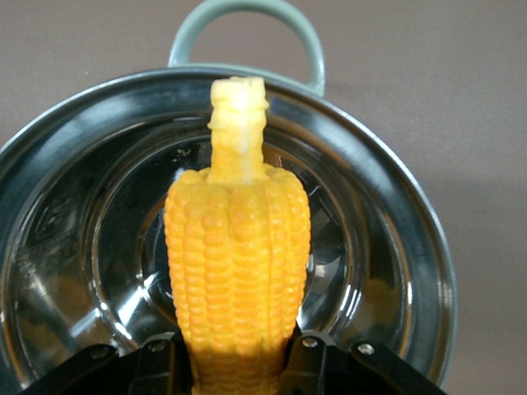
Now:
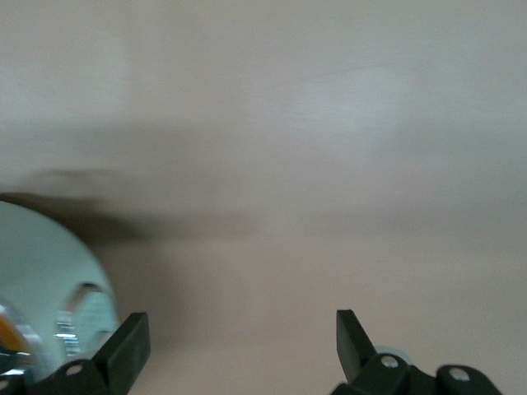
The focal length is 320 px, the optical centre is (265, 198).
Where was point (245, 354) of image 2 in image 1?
[505, 358]
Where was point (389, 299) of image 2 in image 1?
out of view
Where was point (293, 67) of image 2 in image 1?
out of view
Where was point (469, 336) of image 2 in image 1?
out of view
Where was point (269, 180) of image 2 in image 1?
out of view
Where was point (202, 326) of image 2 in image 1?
[460, 312]
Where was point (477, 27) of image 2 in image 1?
out of view
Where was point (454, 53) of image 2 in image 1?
out of view
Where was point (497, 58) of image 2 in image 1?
out of view
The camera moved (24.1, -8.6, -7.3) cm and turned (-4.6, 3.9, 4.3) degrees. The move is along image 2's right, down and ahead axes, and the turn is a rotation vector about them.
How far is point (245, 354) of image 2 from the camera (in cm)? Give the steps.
In image 1: (505, 358)
Lens distortion: small
Corrected for the turn = (505, 358) rotated by (4.6, -3.9, -4.3) degrees = (475, 305)
Parallax in x = 475 − 245 = 230 px
Pixels from centre = 475 − 265 = 210 px
Depth = (focal length × move right − pixels from centre × move ahead) ÷ parallax = (320 × 24.1 − 210 × (-7.3)) ÷ 230 = (7712 − (-1533)) ÷ 230 = 9245 ÷ 230 = 40.2 cm
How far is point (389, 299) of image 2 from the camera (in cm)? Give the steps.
In image 1: out of view, so can't triangulate
Estimated depth ≈ 40.0 cm
